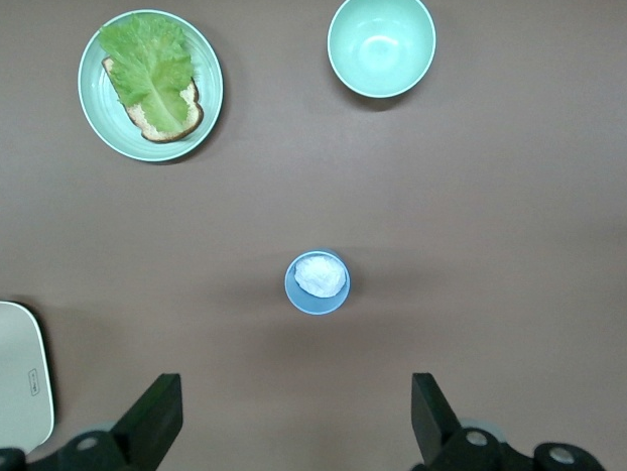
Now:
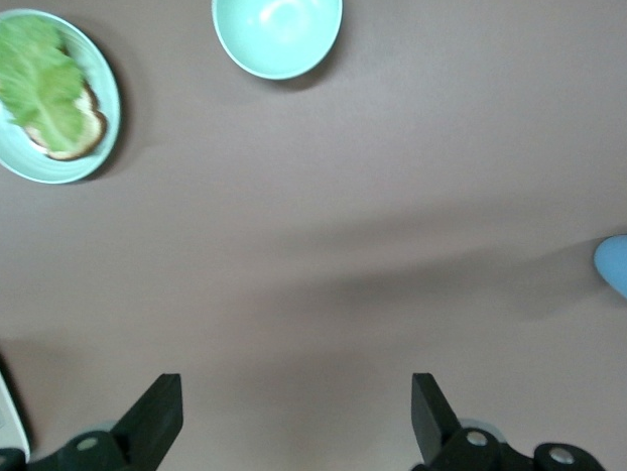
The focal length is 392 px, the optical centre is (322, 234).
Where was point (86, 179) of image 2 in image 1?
[172, 161]
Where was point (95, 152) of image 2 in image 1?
[187, 139]
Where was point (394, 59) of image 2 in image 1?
[460, 97]
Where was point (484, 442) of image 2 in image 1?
on the gripper
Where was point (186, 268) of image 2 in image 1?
[251, 254]
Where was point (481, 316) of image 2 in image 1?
[506, 321]
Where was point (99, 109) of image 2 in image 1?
[199, 102]
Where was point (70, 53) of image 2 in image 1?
[185, 51]
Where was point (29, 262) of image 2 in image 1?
[96, 232]
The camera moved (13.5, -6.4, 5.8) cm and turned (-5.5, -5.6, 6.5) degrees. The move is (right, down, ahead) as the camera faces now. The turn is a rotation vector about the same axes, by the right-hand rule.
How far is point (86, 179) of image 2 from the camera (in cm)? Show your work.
Same point in image 1: (172, 161)
Lens distortion: small
Corrected for the turn = (172, 161) rotated by (5.5, 5.6, -6.5) degrees = (203, 140)
Disparity in x = 203 - 86 = 117 px
Pixels from centre = 203 - 322 = -119 px
Depth = (focal length * move right - pixels from centre * move ahead) / disparity = (392 * 13.5 - (-119) * 5.8) / 117 = (5292 - (-690.2)) / 117 = 5982.2 / 117 = 51.1 cm
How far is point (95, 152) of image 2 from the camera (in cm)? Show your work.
Same point in image 1: (187, 139)
Lens distortion: small
Corrected for the turn = (187, 139) rotated by (5.5, 5.6, -6.5) degrees = (214, 116)
Disparity in x = 214 - 95 = 119 px
Pixels from centre = 214 - 322 = -108 px
Depth = (focal length * move right - pixels from centre * move ahead) / disparity = (392 * 13.5 - (-108) * 5.8) / 119 = (5292 - (-626.4)) / 119 = 5918.4 / 119 = 49.7 cm
